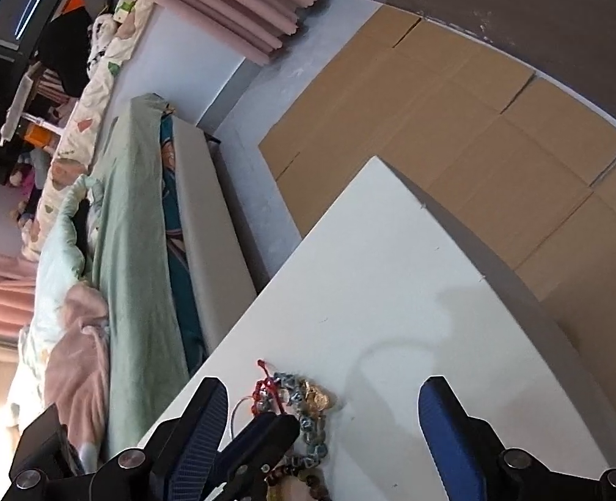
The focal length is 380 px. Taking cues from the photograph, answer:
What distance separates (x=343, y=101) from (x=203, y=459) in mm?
1092

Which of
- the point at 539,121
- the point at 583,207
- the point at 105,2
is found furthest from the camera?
the point at 105,2

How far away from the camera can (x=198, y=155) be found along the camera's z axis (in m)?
1.308

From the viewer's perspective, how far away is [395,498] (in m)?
0.162

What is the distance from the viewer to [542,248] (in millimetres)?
537

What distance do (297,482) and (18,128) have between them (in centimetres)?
204.0

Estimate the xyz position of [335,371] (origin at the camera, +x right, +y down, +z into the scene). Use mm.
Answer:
(16, 72, 219)

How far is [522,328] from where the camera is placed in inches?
5.71

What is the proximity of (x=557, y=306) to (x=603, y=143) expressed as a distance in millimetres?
307

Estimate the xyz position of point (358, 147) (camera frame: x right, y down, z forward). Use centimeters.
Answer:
(12.8, -26.9, 94.7)

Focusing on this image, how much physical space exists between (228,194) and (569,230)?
1154 mm

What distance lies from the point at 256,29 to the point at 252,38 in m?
0.046

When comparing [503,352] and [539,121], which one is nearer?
[503,352]

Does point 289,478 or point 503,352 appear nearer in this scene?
point 503,352

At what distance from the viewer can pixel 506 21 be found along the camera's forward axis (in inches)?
21.96

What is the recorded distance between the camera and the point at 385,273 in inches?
8.31

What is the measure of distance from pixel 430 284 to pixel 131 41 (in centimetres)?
160.5

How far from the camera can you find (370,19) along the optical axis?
3.585ft

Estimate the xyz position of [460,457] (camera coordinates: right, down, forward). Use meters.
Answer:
(0.035, 0.046, 0.071)

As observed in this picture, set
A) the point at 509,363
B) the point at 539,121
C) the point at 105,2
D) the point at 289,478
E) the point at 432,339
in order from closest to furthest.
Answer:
the point at 509,363
the point at 432,339
the point at 289,478
the point at 539,121
the point at 105,2

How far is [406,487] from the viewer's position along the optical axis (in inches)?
6.29

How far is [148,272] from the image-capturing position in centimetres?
70.2

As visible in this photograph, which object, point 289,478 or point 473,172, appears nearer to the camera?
point 289,478
